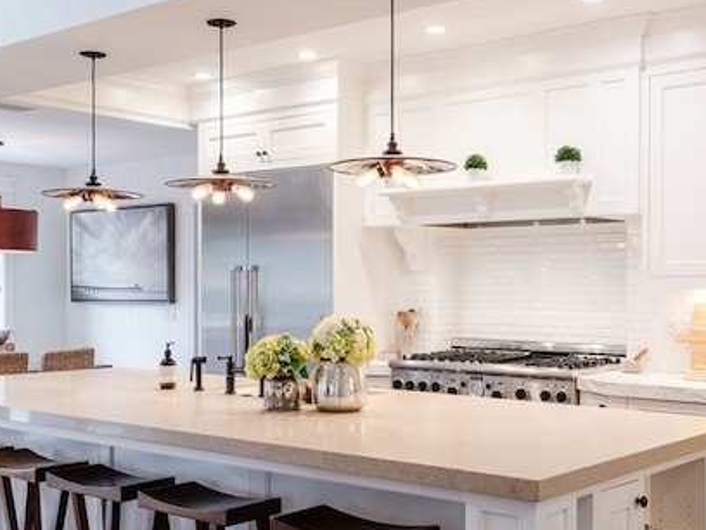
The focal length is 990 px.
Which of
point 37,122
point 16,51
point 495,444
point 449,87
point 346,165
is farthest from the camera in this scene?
point 37,122

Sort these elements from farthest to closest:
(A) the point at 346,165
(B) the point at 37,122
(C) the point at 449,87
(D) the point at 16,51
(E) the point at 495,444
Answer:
(B) the point at 37,122 > (C) the point at 449,87 > (D) the point at 16,51 > (A) the point at 346,165 > (E) the point at 495,444

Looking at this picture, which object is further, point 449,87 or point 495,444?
point 449,87

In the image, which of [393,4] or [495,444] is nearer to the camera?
[495,444]

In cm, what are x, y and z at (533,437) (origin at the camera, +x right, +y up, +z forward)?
(52, -50, 283)

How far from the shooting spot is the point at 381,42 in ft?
17.6

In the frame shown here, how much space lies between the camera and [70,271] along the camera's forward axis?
9626mm

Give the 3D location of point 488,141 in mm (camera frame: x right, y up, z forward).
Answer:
(734, 667, 5357)

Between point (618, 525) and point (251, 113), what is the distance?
422 cm

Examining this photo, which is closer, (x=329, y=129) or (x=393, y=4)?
(x=393, y=4)

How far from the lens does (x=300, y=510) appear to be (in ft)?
10.3

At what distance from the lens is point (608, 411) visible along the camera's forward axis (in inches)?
134

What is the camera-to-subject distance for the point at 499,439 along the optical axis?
281 cm

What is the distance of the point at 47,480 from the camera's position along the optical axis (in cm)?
349

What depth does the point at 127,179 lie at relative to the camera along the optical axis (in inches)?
358

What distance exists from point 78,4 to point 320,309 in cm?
227

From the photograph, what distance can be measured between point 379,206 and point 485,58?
3.46ft

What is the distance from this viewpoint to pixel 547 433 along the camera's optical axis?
2.90 meters

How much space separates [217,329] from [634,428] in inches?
145

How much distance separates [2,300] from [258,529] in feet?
22.8

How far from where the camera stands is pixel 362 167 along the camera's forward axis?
3664 millimetres

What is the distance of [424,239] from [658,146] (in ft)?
5.31

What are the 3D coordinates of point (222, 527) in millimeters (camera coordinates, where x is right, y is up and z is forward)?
(-389, -781, 2942)
